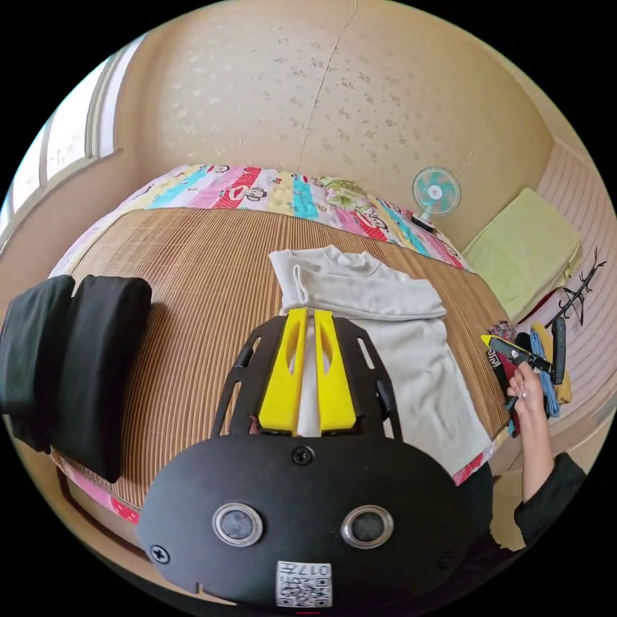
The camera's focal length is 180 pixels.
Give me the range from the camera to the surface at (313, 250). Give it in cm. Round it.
52 centimeters
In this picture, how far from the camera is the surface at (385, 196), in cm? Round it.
126 centimeters
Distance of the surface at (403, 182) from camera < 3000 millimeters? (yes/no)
yes
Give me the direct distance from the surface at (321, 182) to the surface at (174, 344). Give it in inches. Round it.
53 inches
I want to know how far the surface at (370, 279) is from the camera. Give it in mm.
501 millimeters
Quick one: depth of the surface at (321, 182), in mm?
1105 millimeters
